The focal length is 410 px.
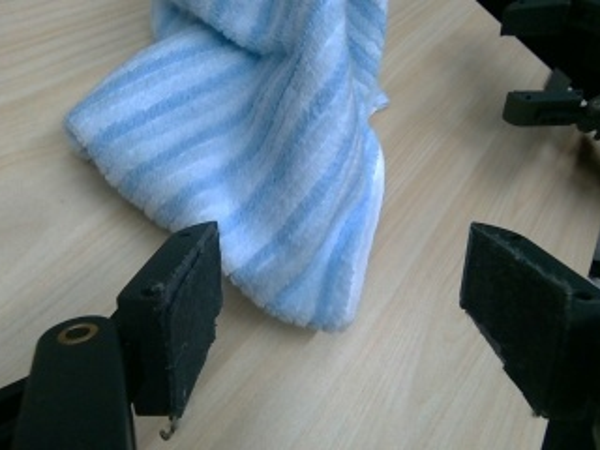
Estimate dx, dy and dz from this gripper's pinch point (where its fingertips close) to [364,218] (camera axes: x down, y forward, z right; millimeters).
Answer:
(-10, 66, 17)

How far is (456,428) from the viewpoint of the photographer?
189 millimetres

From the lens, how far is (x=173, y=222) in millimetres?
162

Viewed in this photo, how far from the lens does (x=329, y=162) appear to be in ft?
0.50

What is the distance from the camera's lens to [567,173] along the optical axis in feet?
1.05

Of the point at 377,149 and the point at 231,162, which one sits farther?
the point at 377,149

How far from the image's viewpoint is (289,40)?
0.509ft

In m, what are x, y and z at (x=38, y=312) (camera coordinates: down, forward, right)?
(0.031, 0.148, -0.094)

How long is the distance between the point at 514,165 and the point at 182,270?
28.9 cm

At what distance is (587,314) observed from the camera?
66 millimetres

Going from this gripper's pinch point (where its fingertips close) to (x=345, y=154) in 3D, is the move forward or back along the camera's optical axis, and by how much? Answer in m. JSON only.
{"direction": "forward", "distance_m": 0.044}

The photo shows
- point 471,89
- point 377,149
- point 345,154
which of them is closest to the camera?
point 345,154

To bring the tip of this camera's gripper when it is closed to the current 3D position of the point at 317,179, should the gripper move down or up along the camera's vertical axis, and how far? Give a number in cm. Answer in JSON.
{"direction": "up", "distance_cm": 2.5}

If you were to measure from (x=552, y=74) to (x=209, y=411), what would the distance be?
41.2 centimetres

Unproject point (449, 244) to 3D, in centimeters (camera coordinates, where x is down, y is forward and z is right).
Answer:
(1.2, 23.8, 8.8)

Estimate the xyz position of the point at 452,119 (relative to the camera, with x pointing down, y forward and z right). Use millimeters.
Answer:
(-77, 294, 112)

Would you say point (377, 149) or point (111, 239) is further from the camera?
point (377, 149)

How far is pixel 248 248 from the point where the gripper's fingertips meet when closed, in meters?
0.06

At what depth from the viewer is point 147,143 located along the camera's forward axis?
0.529 feet

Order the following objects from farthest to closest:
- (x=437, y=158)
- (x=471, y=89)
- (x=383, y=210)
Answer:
1. (x=471, y=89)
2. (x=437, y=158)
3. (x=383, y=210)

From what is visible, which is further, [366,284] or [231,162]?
[366,284]

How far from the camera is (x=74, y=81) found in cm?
19.3

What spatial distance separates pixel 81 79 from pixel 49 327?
0.384 ft

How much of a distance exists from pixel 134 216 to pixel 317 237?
80mm

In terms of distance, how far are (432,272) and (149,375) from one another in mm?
182

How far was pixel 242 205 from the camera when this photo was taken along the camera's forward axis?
165 millimetres

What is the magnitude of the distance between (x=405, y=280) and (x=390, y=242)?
22 mm
